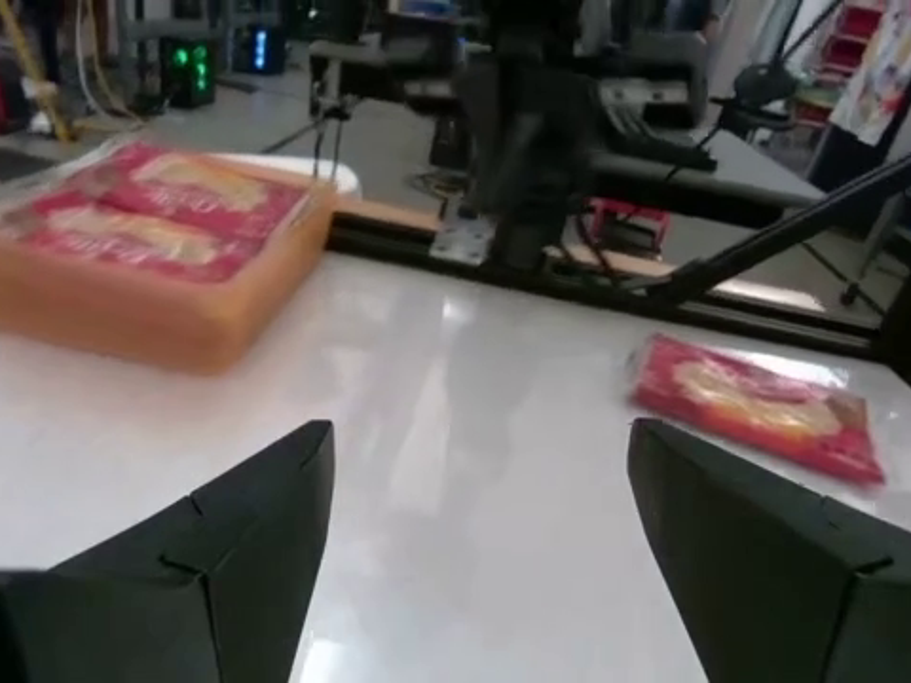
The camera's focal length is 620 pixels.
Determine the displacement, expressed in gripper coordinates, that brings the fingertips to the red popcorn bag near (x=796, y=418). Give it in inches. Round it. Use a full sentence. You'd move 10 inches to the right, 5 inches down and 11 inches forward.
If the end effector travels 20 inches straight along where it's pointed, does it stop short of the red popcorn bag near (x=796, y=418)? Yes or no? no
